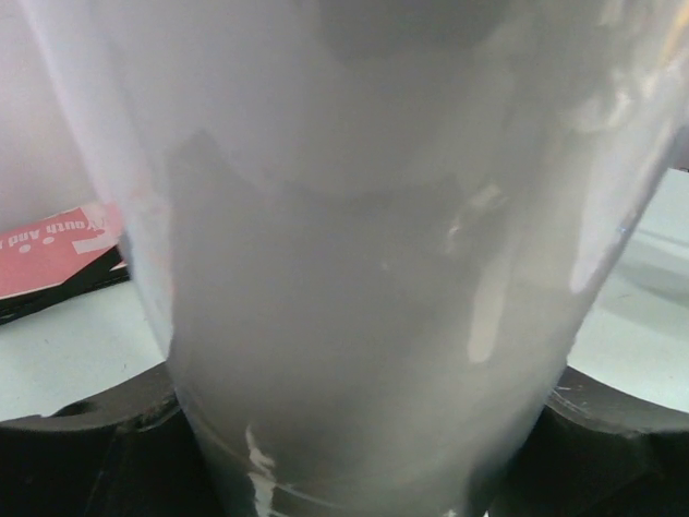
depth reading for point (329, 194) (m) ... 0.048
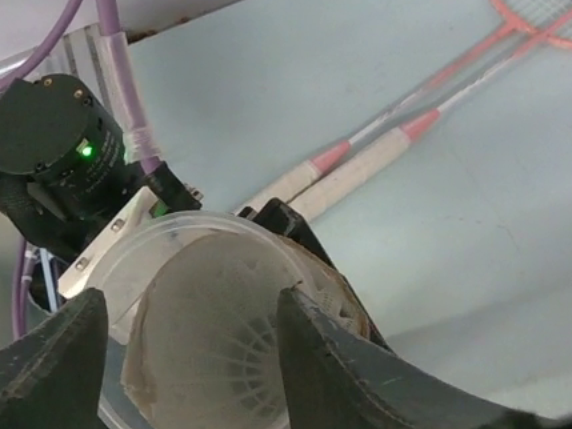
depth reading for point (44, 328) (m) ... 0.105
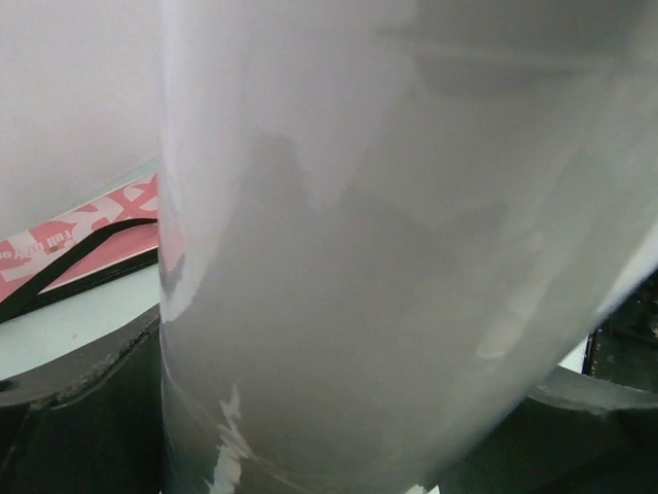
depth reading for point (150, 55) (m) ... 0.752
